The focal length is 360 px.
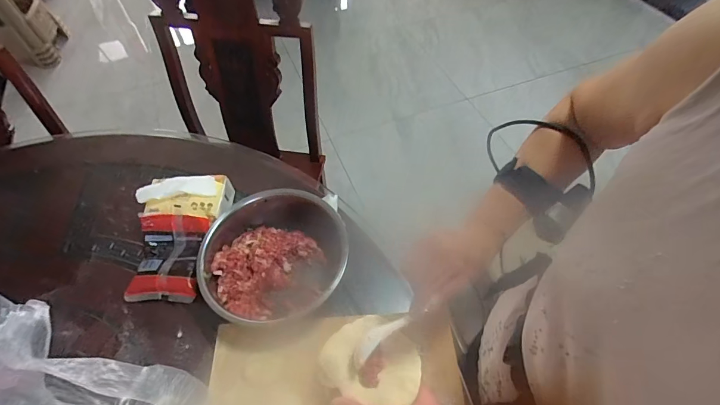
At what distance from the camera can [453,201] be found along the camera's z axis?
68.67 inches

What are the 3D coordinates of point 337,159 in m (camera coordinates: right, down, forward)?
(-0.119, -0.224, 1.877)

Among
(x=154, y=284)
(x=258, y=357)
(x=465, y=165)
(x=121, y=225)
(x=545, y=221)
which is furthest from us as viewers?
(x=465, y=165)

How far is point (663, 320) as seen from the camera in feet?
0.701

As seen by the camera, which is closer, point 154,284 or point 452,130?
point 154,284

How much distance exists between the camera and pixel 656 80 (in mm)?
317

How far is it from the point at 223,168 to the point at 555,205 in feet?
2.006

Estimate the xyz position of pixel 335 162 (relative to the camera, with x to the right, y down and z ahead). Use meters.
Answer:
(-0.124, -0.203, 1.861)

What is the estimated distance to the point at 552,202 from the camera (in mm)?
410

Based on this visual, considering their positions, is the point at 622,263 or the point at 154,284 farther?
the point at 154,284

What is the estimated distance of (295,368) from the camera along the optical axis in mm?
518

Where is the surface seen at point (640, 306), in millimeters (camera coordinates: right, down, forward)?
(177, 65, 228)

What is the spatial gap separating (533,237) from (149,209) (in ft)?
1.971

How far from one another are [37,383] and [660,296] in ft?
2.055

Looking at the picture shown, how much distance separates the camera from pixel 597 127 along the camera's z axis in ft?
1.264

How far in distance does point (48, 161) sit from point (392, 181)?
1334 millimetres

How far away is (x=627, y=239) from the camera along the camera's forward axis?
24.4cm

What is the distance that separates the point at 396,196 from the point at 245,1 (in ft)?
3.566

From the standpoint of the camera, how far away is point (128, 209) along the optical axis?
71.1 cm

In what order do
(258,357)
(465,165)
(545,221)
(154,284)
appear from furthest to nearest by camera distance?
1. (465,165)
2. (154,284)
3. (258,357)
4. (545,221)

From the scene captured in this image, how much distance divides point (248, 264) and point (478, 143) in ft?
5.137

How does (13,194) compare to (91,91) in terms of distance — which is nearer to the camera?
(13,194)

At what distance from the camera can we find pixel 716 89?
205 millimetres
